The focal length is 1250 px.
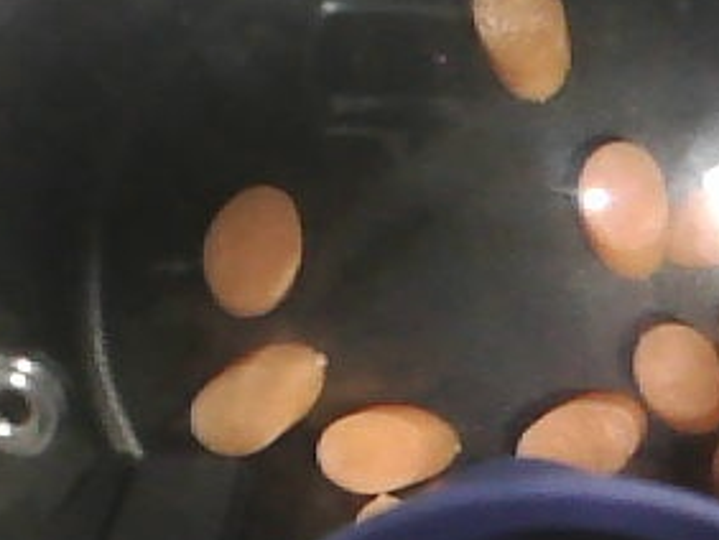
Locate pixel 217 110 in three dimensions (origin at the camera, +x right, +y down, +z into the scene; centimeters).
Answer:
(-2.5, -2.9, 23.1)

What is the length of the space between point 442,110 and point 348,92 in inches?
0.70

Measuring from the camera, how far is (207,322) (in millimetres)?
239

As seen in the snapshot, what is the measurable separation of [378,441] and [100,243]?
0.207 ft

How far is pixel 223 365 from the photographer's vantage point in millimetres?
240

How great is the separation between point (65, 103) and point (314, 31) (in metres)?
0.049

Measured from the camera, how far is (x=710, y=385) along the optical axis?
0.790 ft

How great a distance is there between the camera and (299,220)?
0.780ft

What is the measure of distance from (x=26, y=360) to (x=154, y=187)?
39mm

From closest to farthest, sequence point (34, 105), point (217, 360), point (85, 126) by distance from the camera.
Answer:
point (34, 105) < point (85, 126) < point (217, 360)

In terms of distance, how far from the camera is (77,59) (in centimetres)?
19.5

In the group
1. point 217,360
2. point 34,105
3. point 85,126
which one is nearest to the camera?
point 34,105

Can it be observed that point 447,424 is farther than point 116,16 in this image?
Yes

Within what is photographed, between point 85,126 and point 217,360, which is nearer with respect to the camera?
point 85,126

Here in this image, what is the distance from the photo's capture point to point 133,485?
107mm

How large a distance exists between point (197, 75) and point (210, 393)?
0.059 meters

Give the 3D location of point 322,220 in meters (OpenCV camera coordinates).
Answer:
(-0.007, -0.009, 0.239)

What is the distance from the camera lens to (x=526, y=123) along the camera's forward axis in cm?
23.4

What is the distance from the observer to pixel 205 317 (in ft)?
0.783

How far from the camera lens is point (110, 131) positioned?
222 millimetres

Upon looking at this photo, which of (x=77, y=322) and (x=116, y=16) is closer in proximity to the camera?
(x=116, y=16)

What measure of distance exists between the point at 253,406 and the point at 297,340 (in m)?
0.015

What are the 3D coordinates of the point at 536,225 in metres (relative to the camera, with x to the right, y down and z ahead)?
(0.034, -0.009, 0.238)
